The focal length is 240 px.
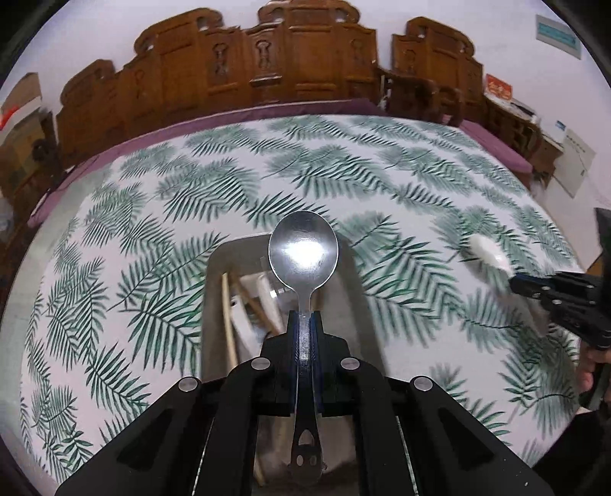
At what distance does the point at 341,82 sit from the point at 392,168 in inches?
37.56

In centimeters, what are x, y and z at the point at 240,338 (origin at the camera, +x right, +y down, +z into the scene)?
(-5.6, 6.9, 19.1)

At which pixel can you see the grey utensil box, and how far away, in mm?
[213,290], 187 mm

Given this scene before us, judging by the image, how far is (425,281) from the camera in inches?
9.16

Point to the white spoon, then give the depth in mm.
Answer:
(488, 254), 203 mm

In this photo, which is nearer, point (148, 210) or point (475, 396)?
point (475, 396)

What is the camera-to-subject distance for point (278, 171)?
1.199 ft

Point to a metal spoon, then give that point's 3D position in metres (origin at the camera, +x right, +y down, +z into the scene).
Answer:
(303, 255), at (-0.001, -0.002, 0.134)

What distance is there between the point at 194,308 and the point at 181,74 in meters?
1.288

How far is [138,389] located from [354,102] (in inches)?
51.40

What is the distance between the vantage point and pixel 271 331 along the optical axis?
18.7 cm

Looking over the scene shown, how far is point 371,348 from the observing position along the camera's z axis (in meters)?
0.166

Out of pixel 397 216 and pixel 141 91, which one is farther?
pixel 141 91

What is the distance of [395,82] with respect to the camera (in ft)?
2.513

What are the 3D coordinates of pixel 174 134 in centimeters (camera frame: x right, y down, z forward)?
(-59.8, -57.0, 84.1)

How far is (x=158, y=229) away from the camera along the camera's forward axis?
0.959ft

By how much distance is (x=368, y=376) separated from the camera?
75 millimetres

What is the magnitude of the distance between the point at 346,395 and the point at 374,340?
95 mm

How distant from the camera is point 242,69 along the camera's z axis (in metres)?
0.862

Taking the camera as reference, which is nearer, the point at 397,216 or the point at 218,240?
the point at 218,240
